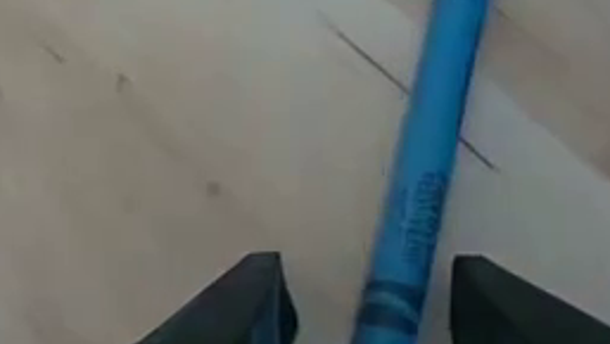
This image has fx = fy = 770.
distance camera to the blue crayon at x=421, y=172 (m): 0.113
the spot at x=278, y=88 depth estimate (m): 0.121
the spot at x=290, y=88 to the spot at x=473, y=278 depth separation (m): 0.024
